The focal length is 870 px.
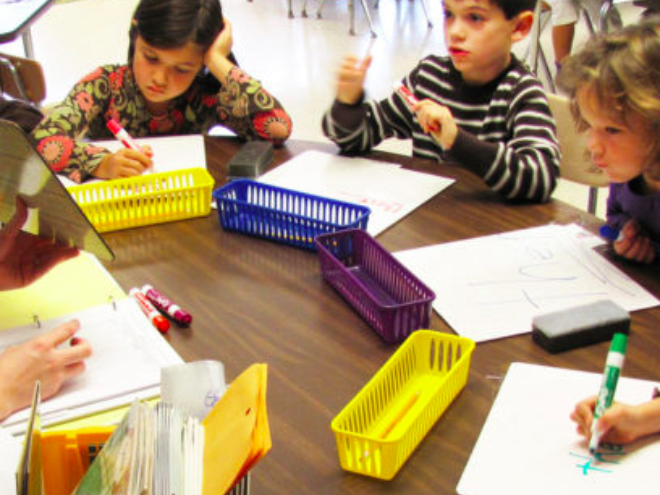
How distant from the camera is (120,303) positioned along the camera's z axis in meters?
1.22

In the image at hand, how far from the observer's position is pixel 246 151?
1716mm

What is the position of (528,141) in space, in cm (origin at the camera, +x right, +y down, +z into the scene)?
(38, -20, 168)

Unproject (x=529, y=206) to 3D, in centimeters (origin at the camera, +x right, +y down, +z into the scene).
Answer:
(36, -7, 157)

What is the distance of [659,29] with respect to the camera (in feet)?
4.64

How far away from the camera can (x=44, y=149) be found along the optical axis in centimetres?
175

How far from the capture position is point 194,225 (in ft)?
4.97

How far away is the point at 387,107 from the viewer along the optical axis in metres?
1.89

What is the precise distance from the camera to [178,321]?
121 cm

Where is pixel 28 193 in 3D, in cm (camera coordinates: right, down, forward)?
(-39, -7, 112)

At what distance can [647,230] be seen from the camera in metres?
1.48

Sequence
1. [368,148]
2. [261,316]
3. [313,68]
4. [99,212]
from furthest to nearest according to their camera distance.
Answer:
[313,68], [368,148], [99,212], [261,316]

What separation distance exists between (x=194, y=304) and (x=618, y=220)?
74cm

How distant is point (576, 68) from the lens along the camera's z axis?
147 cm

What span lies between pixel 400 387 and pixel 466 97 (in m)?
0.97

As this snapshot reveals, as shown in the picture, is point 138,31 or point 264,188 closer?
point 264,188

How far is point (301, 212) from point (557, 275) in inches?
16.6

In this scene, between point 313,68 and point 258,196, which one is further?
point 313,68

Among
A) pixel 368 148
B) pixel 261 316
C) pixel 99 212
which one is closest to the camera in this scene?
pixel 261 316

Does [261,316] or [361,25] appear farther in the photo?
[361,25]

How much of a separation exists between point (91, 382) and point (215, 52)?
1163 mm

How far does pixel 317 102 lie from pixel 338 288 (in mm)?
3044

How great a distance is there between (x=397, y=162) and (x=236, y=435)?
3.50ft
